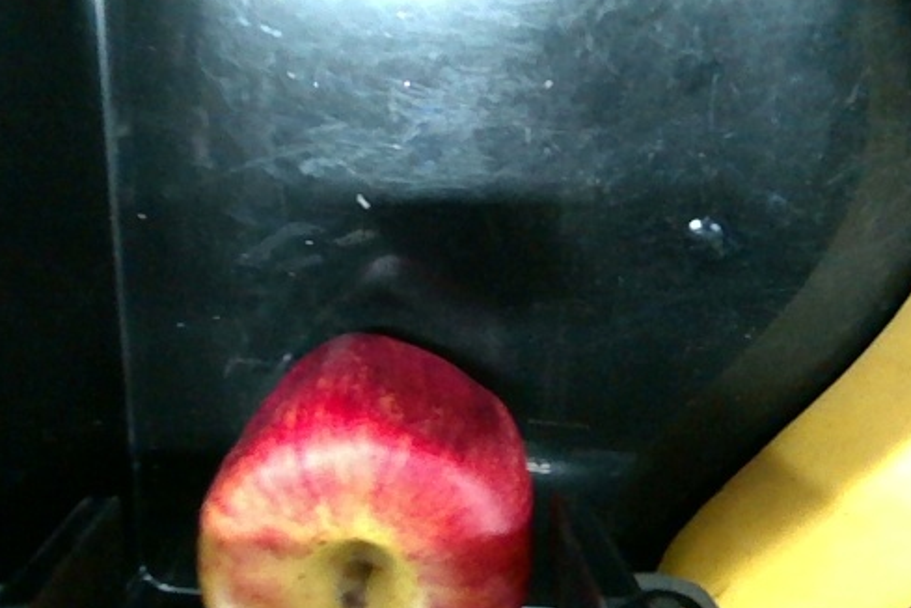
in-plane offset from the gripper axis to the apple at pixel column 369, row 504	0.8 cm right, then 1.8 cm up
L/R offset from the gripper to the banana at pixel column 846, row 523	10.9 cm right
